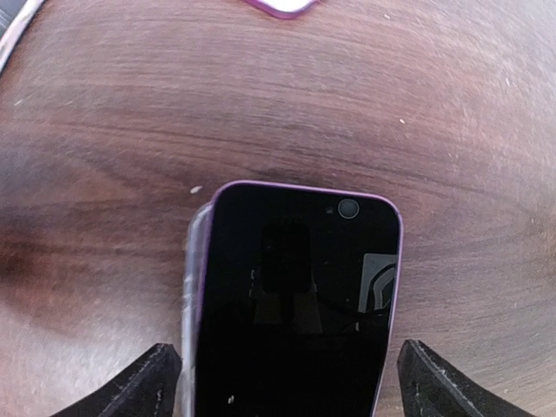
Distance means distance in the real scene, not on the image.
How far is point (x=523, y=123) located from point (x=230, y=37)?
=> 0.208 m
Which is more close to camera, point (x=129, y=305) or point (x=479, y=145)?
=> point (x=129, y=305)
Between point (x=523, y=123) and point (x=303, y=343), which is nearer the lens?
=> point (x=303, y=343)
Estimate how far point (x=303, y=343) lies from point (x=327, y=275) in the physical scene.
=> 0.026 m
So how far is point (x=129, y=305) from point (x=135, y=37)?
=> 0.140 m
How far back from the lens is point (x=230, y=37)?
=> 0.139 m
